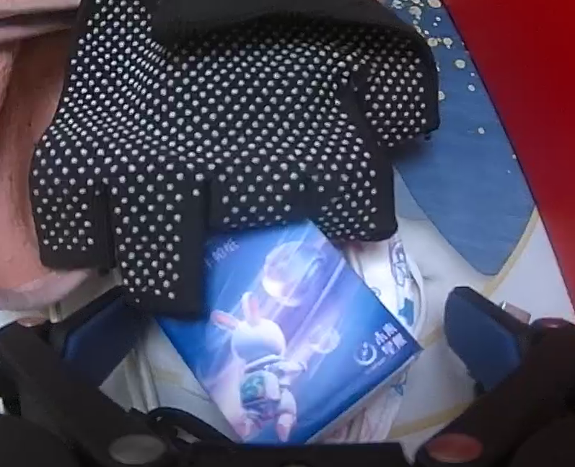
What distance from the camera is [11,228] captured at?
138mm

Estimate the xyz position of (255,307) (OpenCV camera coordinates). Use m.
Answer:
(-0.008, 0.018, 0.133)

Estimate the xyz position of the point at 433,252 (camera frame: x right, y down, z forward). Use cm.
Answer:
(4.9, 0.7, 17.8)

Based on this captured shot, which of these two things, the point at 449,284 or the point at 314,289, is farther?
the point at 449,284

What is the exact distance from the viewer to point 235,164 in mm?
130

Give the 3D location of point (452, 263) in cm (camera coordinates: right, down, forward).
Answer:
(5.5, 1.1, 17.8)

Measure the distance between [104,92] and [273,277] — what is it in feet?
0.22

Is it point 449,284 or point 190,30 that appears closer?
point 190,30

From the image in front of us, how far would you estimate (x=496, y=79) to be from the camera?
188 mm

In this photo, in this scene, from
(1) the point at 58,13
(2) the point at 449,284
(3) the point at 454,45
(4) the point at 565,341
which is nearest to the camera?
(4) the point at 565,341

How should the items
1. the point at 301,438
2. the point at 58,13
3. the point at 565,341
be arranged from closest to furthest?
1. the point at 565,341
2. the point at 301,438
3. the point at 58,13

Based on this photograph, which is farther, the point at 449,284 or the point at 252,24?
the point at 449,284

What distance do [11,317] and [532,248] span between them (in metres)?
0.18

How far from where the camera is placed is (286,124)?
0.14m

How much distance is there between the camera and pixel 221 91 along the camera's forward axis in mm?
137

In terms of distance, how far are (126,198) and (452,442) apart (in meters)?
0.09

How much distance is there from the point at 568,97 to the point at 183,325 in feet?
0.43

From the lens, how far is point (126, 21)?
14.2 cm

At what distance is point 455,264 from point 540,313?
0.04 metres

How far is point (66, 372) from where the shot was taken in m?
0.08

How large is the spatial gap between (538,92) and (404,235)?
6.7 cm

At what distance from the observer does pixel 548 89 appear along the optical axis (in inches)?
6.20

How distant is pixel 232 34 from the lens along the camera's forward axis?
0.14 meters
